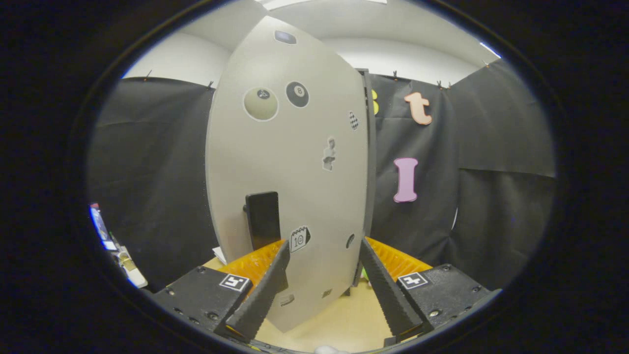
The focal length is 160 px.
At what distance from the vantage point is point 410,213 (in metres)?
0.891

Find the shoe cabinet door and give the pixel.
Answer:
(290, 162)

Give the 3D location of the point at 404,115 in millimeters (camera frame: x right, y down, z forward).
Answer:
(544, -501, 843)

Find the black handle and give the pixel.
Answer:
(263, 220)

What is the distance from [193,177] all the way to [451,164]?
1764mm

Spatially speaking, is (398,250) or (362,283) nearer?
(362,283)

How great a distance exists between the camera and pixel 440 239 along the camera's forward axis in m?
0.851

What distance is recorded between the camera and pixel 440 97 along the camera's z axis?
75.4cm

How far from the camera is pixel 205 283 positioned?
0.181 ft

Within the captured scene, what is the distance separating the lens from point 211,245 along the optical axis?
953mm

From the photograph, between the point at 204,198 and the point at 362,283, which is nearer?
the point at 362,283

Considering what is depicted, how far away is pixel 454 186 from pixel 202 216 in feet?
5.833

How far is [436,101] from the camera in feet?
2.520

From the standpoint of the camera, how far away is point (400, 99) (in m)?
0.836

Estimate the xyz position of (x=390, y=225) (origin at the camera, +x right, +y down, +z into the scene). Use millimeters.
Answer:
(451, 305, 920)

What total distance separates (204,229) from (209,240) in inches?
4.22

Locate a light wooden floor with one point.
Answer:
[344,319]

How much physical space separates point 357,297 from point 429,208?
75.7 cm

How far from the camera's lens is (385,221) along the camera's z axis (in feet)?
3.031
